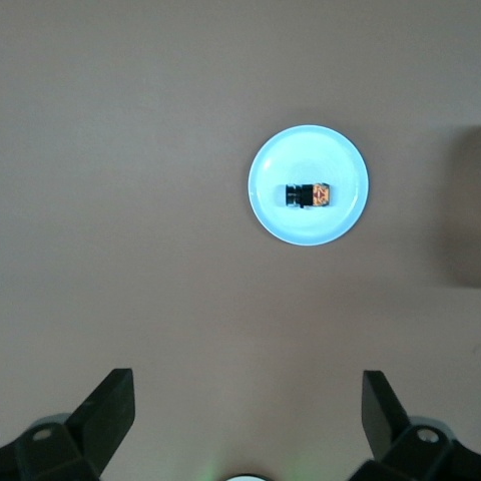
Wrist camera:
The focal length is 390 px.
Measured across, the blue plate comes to 7.3 inches.
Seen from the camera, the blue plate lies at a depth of 23.9 inches.
